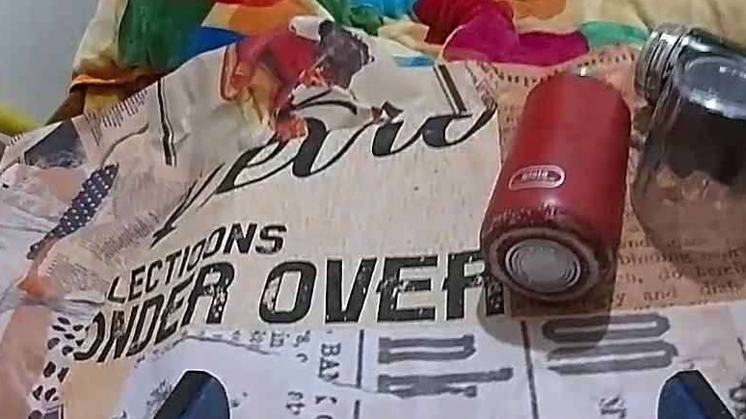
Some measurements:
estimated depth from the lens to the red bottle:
22.8 cm.
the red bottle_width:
5.5 cm.
